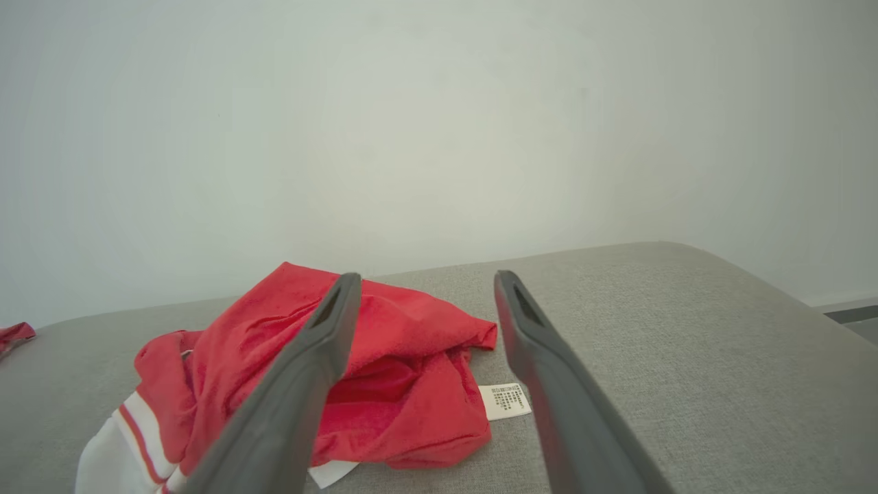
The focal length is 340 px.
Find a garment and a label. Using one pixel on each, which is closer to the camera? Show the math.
Garment: pixel (403, 419), depth ~ 19.2 cm
Label: pixel (504, 398), depth ~ 24.2 cm
Compare the depths: 19.2 < 24.2
Closer: garment
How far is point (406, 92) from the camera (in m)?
0.512
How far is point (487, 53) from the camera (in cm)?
49.0
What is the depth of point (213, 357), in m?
0.187
